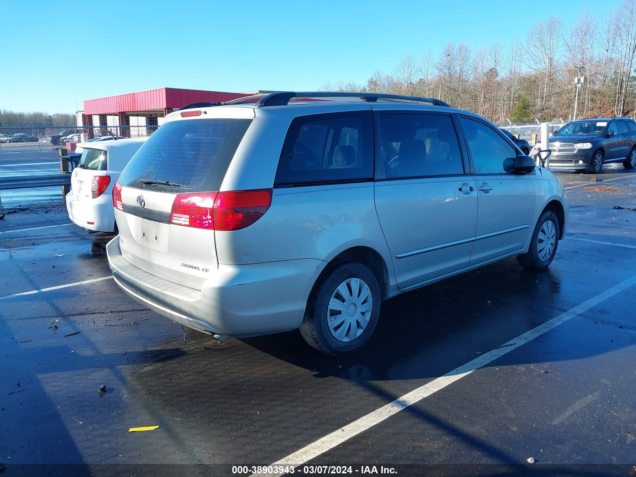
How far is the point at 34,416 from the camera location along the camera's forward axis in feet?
10.7

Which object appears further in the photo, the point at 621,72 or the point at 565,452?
the point at 621,72

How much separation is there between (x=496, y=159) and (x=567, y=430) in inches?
122

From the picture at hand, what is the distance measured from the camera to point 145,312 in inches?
203

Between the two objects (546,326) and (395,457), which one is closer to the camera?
(395,457)

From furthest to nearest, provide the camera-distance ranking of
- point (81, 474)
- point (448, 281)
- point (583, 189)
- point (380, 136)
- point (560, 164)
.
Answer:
point (560, 164) → point (583, 189) → point (448, 281) → point (380, 136) → point (81, 474)

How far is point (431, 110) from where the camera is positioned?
190 inches

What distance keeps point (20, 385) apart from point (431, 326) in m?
3.35

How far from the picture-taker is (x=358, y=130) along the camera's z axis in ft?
13.5

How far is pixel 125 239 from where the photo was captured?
4.27 meters

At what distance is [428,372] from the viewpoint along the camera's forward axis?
381 cm

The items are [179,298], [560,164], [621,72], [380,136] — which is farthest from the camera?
[621,72]

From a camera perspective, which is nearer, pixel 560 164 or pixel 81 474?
pixel 81 474

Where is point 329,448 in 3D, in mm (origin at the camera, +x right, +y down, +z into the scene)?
(64, 1204, 2920)

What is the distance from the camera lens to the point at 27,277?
6.34 m

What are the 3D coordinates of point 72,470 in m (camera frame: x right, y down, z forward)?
(-1.32, 1.25, 2.74)

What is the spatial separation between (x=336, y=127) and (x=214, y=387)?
2144 millimetres

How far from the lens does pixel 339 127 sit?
3986 mm

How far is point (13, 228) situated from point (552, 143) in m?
16.7

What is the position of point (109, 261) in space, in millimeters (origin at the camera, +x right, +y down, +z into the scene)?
(-1813, 199, 4430)

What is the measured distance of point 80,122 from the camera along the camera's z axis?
57.8 meters

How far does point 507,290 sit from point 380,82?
54.6m

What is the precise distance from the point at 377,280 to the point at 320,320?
774 mm
